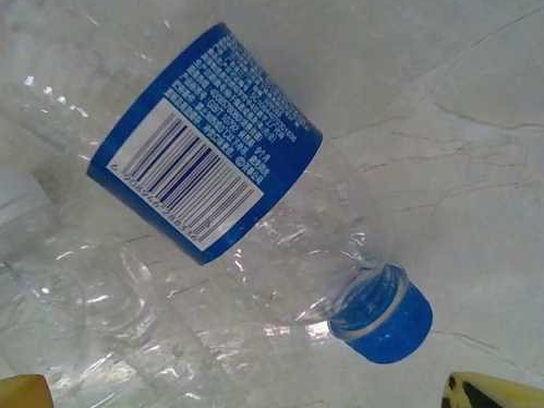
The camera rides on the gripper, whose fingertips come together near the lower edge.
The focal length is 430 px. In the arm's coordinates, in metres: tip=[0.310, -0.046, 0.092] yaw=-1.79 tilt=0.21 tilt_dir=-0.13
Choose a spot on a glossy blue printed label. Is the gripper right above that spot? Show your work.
Glossy blue printed label: pixel (208, 148)
Spot straight below the gripper: (248, 273)
Error right in the picture ≈ -0.009 m
Error up in the picture ≈ 0.052 m
Picture right, in the arm's axes = (cos(yaw), sin(yaw)) = (cos(-1.79), sin(-1.79)) = (-0.217, -0.976)
Picture up, in the arm's axes = (-sin(yaw), cos(yaw)) = (0.976, -0.217)
Move = error right × picture right + error up × picture up = -0.009 × (-0.217, -0.976) + 0.052 × (0.976, -0.217) = (0.053, -0.003) m
Target = tip + move = (0.310, -0.046) + (0.053, -0.003) = (0.363, -0.049) m
Length of the move = √(0.053² + (-0.003)²) = 0.053 m
Lined up (within 0.02 m)? 0.053 ≥ 0.02, so no
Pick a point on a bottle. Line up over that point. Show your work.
Bottle: pixel (146, 54)
Spot straight below the gripper: (248, 273)
Error right in the picture ≈ -0.035 m
Error up in the picture ≈ 0.082 m
Picture right, in the arm's axes = (cos(yaw), sin(yaw)) = (cos(-1.79), sin(-1.79)) = (-0.217, -0.976)
Picture up, in the arm's axes = (-sin(yaw), cos(yaw)) = (0.976, -0.217)
Move = error right × picture right + error up × picture up = -0.035 × (-0.217, -0.976) + 0.082 × (0.976, -0.217) = (0.088, 0.016) m
Target = tip + move = (0.310, -0.046) + (0.088, 0.016) = (0.398, -0.030) m
Length of the move = √(0.088² + 0.016²) = 0.089 m
Lined up before moving (within 0.02 m)? 0.089 ≥ 0.02, so no
